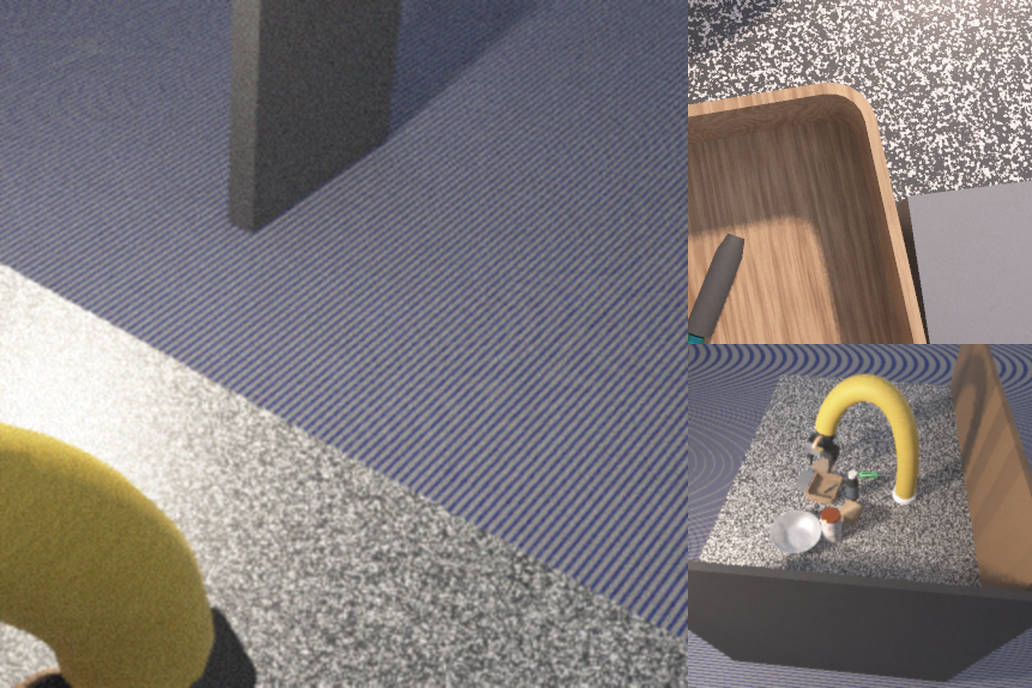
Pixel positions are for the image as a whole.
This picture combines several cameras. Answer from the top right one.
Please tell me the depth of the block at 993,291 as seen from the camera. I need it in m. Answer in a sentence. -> The estimated depth of the block at 993,291 from the camera is 0.154 m.
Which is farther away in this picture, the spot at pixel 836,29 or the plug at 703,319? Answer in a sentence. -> Checking the spot at pixel 836,29 against the plug at 703,319, the farther from the camera turns out to be the spot at pixel 836,29.
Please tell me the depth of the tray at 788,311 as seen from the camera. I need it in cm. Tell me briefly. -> The tray at 788,311 sits 17.4 cm from the camera.
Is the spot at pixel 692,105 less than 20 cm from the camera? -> yes
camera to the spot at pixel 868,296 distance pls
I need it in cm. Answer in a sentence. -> From the lens, the spot at pixel 868,296 is about 17.7 cm away.
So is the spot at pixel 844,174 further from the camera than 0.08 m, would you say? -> yes
